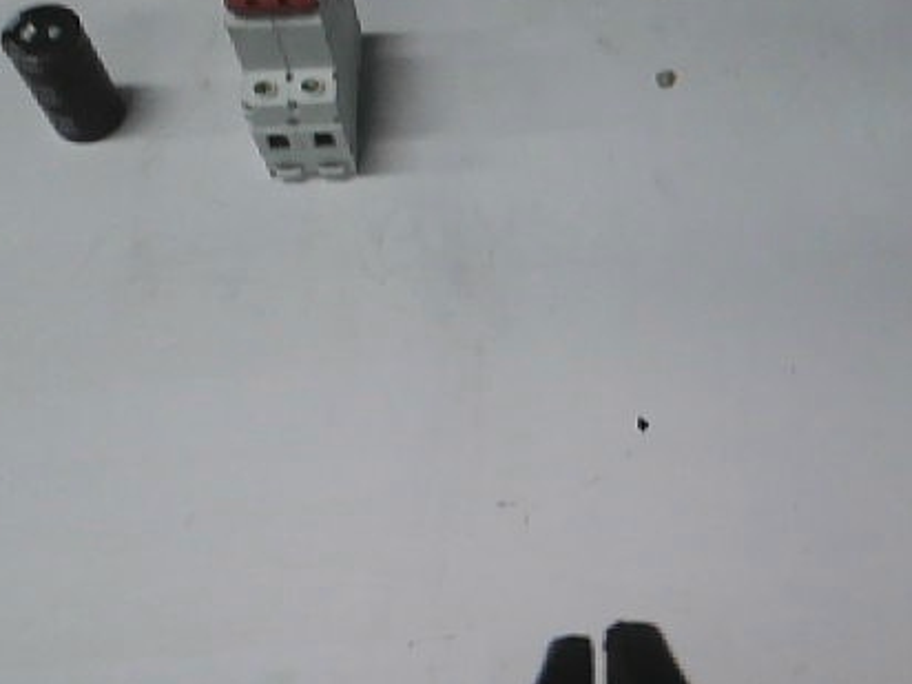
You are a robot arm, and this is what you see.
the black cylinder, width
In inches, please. 1.1
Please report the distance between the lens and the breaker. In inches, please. 15.8
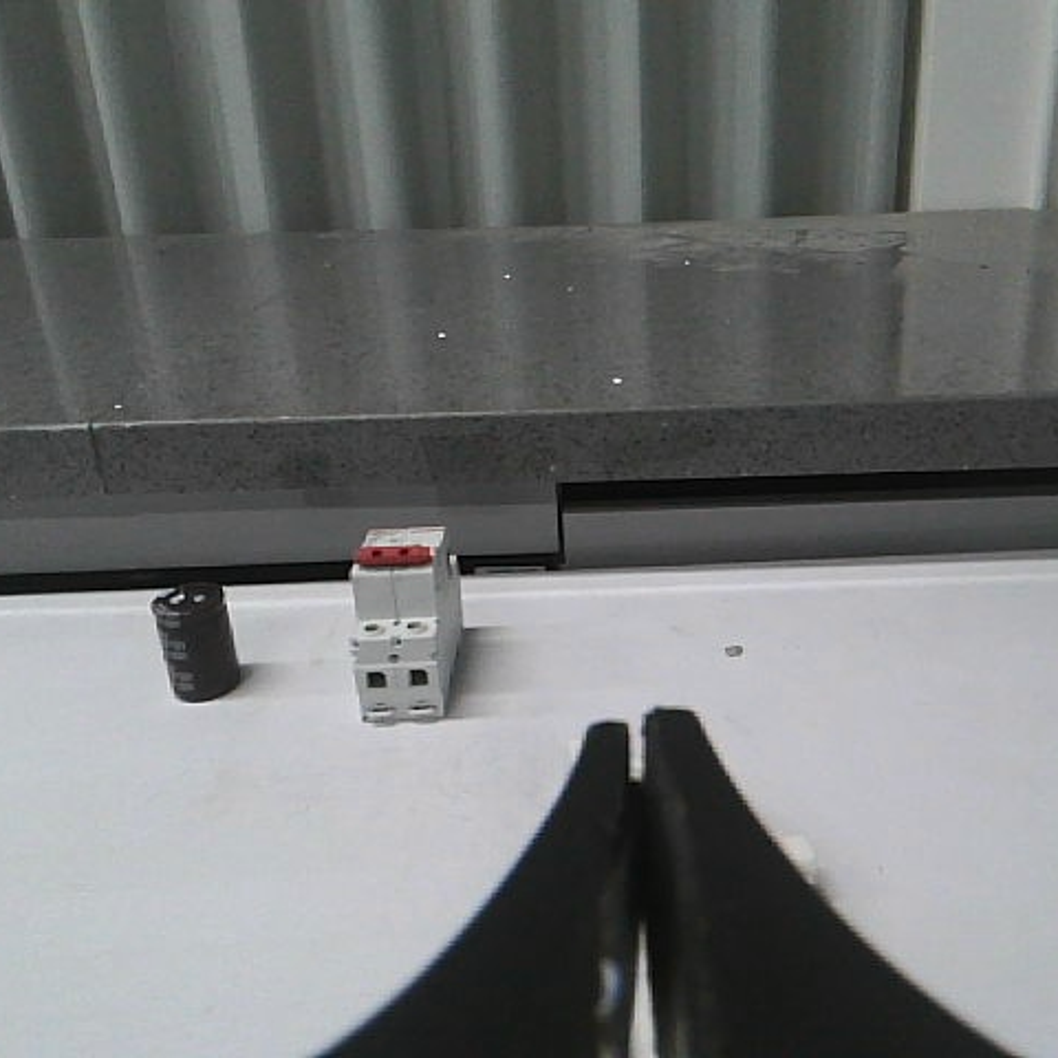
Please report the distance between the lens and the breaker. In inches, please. 18.0
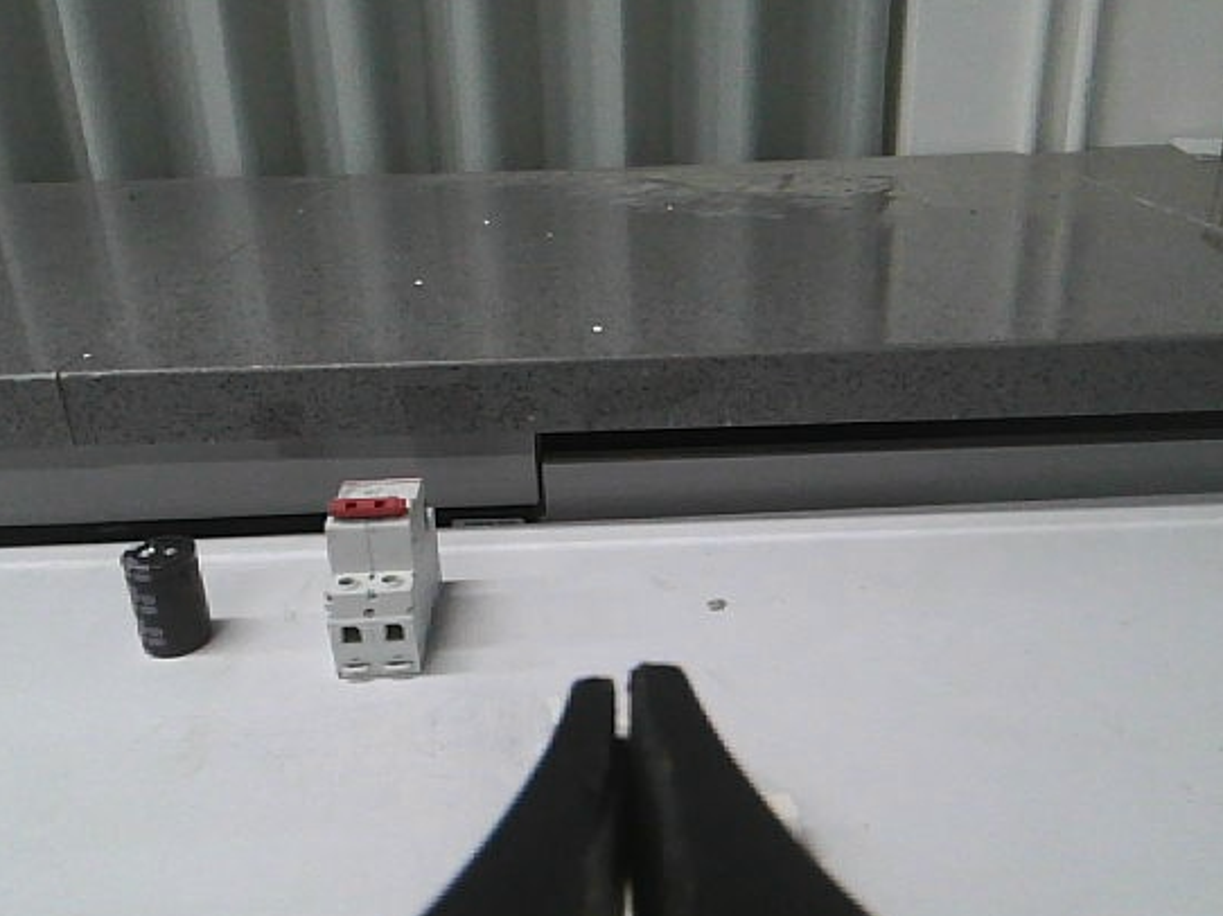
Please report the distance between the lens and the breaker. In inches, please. 17.9
